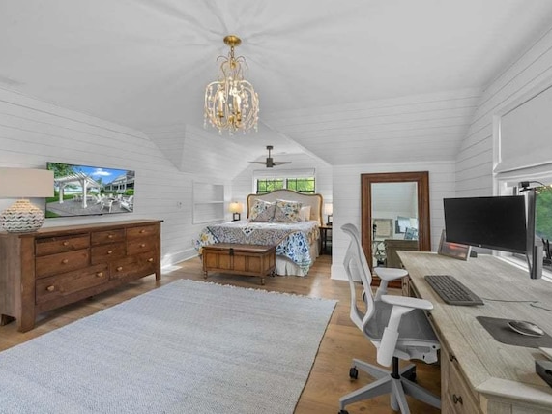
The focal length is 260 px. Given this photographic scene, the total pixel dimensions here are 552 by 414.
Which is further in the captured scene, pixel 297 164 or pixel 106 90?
pixel 297 164

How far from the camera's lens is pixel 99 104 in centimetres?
307

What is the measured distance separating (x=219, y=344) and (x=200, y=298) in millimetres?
1056

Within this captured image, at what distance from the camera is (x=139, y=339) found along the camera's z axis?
7.38 ft

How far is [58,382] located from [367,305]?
2.06 meters

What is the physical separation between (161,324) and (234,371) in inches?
41.5

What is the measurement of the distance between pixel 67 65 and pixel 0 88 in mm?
932

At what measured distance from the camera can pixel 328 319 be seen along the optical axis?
254 centimetres

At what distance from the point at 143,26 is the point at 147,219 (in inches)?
118

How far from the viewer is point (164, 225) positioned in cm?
458

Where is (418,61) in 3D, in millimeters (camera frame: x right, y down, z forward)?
(1121, -1145, 1973)

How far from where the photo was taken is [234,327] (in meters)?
2.42

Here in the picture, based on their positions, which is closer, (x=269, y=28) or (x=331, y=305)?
(x=269, y=28)

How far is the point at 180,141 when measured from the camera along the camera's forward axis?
4.06m

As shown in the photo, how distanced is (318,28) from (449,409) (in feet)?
6.98

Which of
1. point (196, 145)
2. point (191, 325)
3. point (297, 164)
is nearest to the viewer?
point (191, 325)

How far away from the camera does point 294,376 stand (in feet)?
5.75

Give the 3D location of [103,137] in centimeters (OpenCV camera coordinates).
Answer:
(-231, -93, 353)

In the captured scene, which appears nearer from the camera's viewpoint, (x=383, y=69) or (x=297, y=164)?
(x=383, y=69)

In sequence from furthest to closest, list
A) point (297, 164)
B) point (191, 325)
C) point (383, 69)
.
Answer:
point (297, 164) → point (191, 325) → point (383, 69)

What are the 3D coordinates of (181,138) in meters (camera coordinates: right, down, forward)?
(-1.45, -1.05, 4.01)

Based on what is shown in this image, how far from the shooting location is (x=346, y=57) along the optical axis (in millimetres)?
1974

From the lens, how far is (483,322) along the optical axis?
3.28 feet
